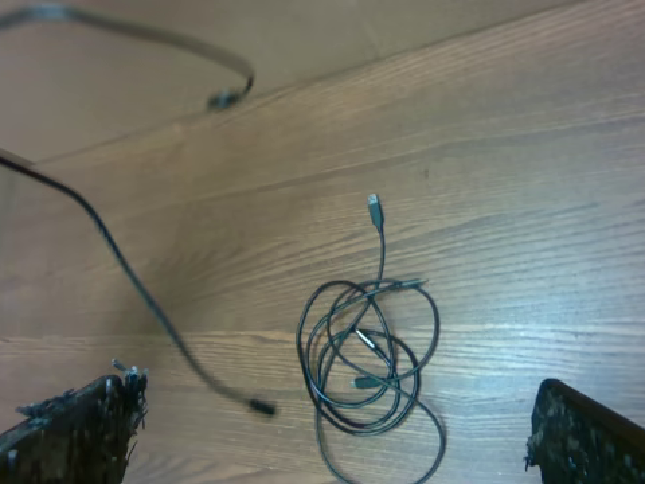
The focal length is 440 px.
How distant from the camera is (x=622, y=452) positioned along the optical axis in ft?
0.210

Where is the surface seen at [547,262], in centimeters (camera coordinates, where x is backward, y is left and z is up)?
(-43.8, -23.1, -2.1)

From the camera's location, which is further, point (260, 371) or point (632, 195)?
point (260, 371)

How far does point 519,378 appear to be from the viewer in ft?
1.382

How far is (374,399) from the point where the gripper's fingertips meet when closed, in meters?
0.414

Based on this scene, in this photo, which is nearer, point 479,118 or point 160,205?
point 479,118

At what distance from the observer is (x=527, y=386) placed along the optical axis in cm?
41.6

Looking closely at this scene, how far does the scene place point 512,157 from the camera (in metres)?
0.485

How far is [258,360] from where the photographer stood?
1.863 ft

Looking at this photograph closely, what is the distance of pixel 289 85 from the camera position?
0.679 m

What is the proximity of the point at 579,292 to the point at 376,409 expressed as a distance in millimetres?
243

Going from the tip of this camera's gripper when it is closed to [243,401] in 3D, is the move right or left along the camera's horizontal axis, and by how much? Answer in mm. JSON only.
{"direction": "left", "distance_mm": 103}

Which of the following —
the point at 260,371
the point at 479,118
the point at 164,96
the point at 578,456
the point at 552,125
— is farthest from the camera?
the point at 164,96

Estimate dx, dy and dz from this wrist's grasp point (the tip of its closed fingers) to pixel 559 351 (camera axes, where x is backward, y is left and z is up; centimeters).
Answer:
(-31.6, -22.6, -7.2)

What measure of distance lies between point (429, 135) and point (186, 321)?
1.410ft

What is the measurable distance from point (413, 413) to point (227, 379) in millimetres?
253

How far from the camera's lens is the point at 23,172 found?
99.7 cm

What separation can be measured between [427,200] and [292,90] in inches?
11.73

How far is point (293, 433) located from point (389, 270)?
223 mm

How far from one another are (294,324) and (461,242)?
0.229 metres

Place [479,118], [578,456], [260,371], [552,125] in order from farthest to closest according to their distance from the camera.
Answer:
[260,371] > [479,118] > [552,125] > [578,456]

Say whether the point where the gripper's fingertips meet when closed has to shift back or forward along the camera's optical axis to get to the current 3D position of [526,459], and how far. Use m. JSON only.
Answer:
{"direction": "forward", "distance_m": 0.305}

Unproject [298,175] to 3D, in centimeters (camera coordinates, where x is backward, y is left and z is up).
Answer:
(-62.3, 3.3, 9.4)

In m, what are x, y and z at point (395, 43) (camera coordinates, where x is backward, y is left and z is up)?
(-0.584, -0.099, 0.268)

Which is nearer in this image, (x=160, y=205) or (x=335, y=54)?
(x=335, y=54)

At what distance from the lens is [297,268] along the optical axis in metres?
0.579

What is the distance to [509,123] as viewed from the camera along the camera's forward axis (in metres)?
0.498
